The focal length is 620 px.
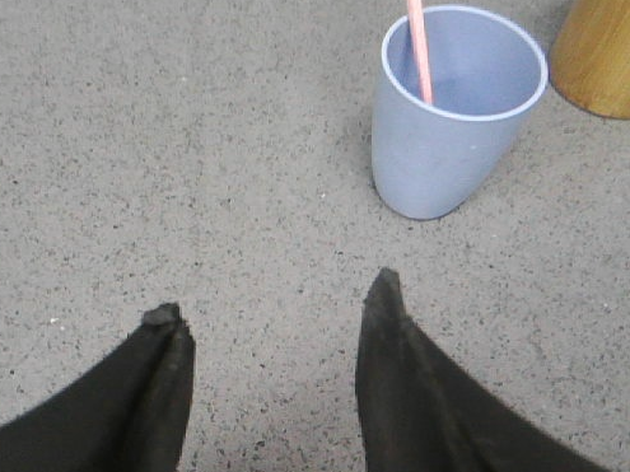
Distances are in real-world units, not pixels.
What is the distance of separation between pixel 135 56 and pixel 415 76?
20.5 cm

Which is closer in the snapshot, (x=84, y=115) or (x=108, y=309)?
(x=108, y=309)

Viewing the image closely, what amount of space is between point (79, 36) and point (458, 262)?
0.308 m

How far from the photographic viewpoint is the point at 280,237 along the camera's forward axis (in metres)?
0.363

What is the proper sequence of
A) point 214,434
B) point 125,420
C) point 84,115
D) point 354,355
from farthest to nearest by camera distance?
point 84,115 > point 354,355 > point 214,434 > point 125,420

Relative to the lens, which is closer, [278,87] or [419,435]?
[419,435]

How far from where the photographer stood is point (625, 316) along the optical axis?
35.2 cm

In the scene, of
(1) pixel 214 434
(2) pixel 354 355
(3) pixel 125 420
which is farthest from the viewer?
(2) pixel 354 355

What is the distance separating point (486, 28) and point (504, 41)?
11 millimetres

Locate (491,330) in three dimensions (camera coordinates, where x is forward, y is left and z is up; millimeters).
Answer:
(342, -94, -50)

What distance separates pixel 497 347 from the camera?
1.103 feet

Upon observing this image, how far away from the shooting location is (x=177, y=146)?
15.47 inches

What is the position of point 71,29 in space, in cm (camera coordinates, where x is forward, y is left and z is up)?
(44.3, 17.6, 15.0)

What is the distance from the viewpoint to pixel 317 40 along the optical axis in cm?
45.3

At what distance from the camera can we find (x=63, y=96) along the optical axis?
40.9 centimetres

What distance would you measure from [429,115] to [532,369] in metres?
0.146

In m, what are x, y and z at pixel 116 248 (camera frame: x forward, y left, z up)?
(0.352, 0.113, -0.007)

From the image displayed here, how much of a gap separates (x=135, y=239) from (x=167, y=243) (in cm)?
1.9

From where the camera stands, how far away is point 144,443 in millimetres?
89

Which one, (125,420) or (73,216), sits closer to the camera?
(125,420)

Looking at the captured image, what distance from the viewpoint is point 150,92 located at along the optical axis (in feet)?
1.365

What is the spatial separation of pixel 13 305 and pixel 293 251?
6.06 inches

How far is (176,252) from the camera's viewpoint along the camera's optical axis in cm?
35.3
